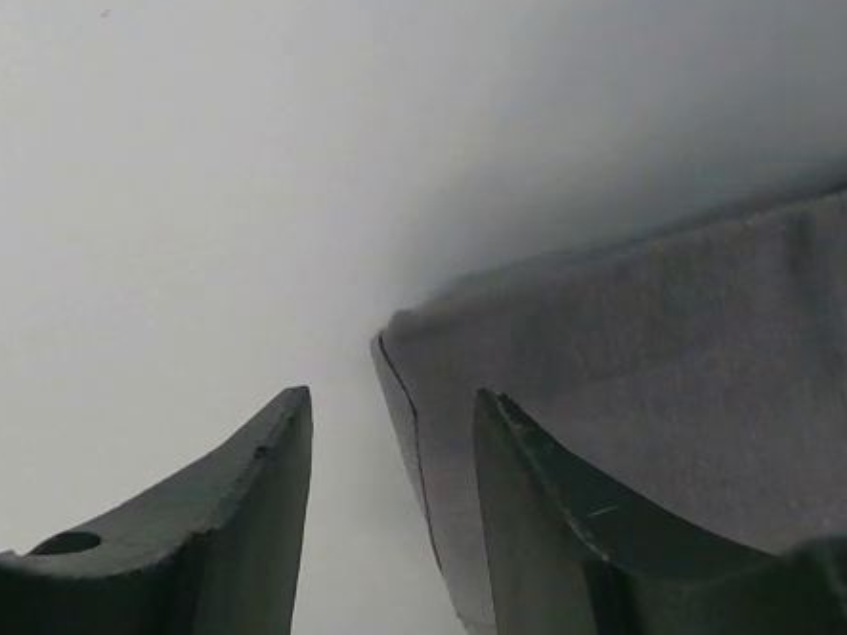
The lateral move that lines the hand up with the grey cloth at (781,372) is 8.3 cm to the right.
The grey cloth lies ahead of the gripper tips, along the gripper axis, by 0.8 cm.
